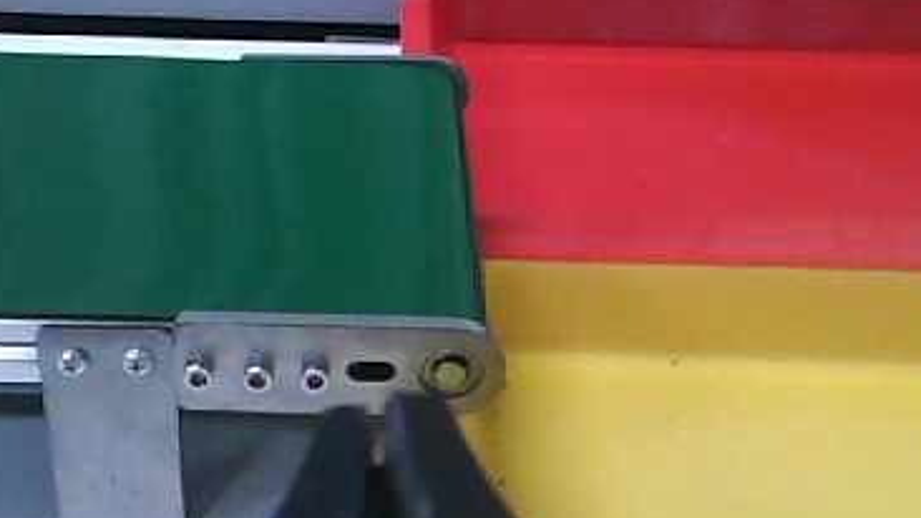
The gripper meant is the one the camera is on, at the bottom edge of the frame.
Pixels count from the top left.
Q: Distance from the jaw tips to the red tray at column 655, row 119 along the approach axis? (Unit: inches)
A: around 16.5 inches
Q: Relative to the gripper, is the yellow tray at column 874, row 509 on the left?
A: nope
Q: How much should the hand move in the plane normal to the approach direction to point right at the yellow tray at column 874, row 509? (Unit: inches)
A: 5.2 inches to the right / 5.5 inches down
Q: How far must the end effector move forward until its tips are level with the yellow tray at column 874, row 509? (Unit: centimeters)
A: around 19.1 centimeters
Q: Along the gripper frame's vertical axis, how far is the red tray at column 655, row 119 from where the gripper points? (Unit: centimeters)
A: 10.4 centimeters down
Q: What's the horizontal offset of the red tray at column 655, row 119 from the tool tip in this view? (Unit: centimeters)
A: 11.6 centimeters to the right
